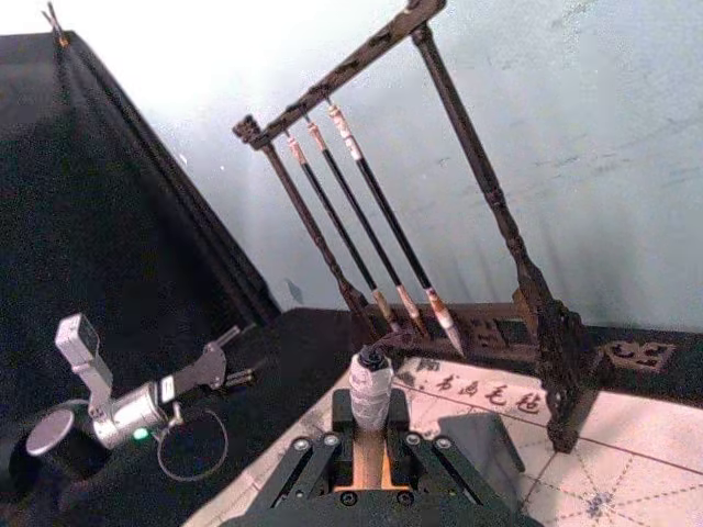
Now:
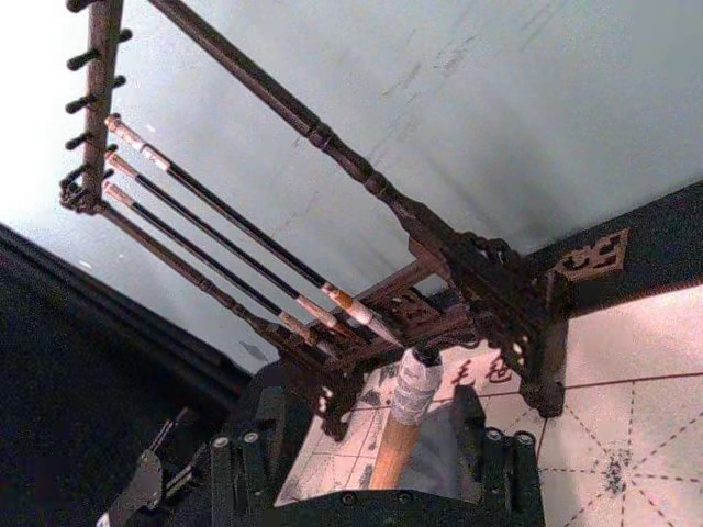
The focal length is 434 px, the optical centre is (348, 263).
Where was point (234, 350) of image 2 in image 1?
[275, 282]
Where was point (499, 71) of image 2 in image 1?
[635, 191]
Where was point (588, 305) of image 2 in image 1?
[620, 387]
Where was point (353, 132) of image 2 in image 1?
hidden
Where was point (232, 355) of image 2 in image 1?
[271, 285]
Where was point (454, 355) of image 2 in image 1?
[495, 376]
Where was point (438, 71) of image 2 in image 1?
[588, 169]
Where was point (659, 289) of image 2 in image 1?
[680, 400]
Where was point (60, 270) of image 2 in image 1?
[160, 155]
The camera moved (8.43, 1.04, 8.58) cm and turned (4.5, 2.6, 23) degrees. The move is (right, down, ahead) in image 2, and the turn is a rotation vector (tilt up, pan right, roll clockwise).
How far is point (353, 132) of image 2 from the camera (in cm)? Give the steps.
In image 1: hidden, so can't triangulate
Estimated depth ≈ 36.7 cm
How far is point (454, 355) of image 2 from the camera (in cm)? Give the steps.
In image 1: (495, 376)
Lens distortion: small
Corrected for the turn = (495, 376) rotated by (-4.5, -2.6, -23) degrees = (515, 347)
Parallax in x = 515 − 454 = 61 px
Pixels from centre = 515 − 348 = 167 px
Depth = (focal length × move right − pixels from centre × move ahead) / parallax = (434 × 8.43 − 167 × 8.58) / 61 = (3658.62 − 1432.86) / 61 = 2225.76 / 61 = 36.5 cm
